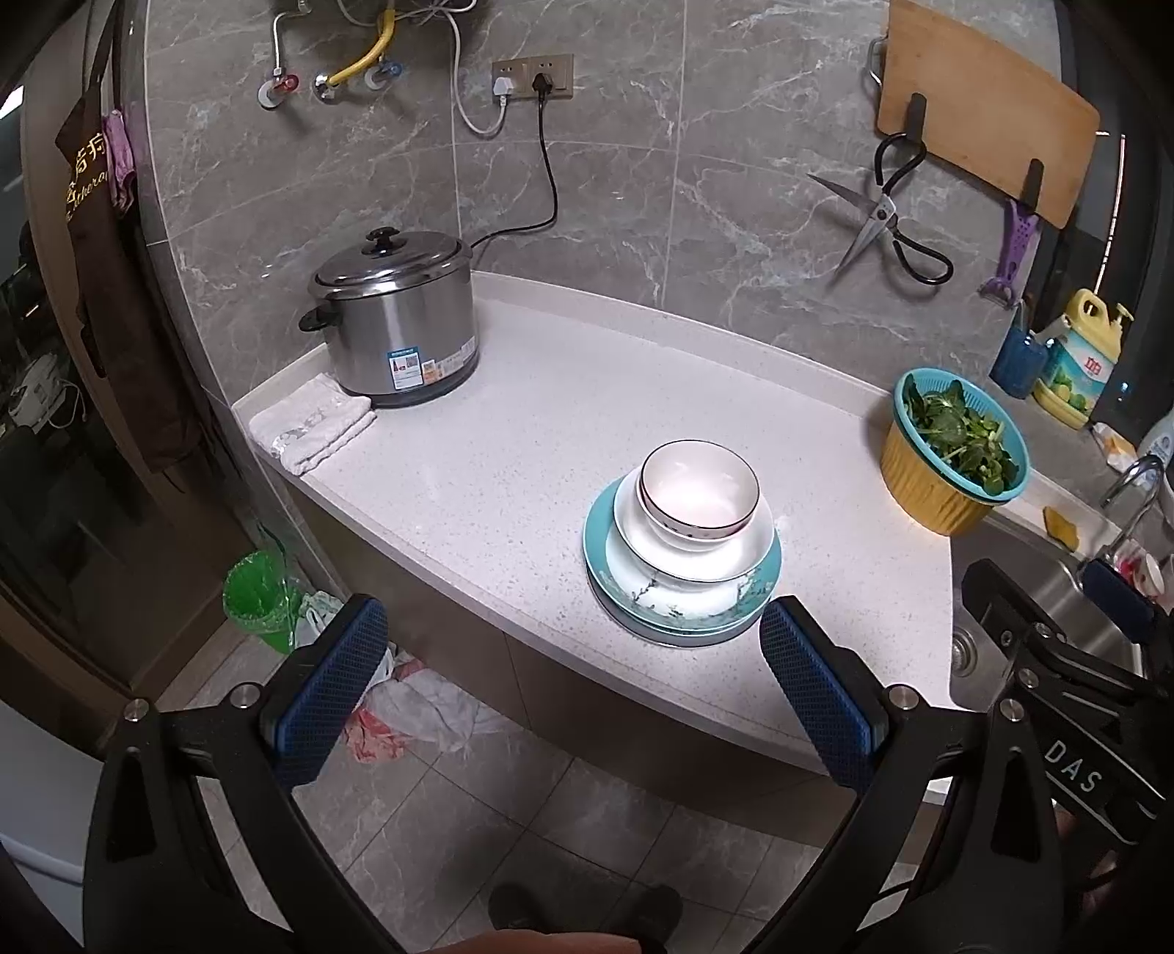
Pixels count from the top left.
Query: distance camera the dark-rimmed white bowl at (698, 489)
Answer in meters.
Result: 0.448 m
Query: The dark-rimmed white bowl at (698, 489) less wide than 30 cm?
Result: yes
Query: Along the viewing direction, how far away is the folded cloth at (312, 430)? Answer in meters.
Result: 0.599 m
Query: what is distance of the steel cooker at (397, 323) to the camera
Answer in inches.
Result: 23.0 in
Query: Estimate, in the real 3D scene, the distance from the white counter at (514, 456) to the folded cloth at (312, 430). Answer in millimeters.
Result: 315 mm
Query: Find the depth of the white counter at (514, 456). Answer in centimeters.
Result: 60.5 cm
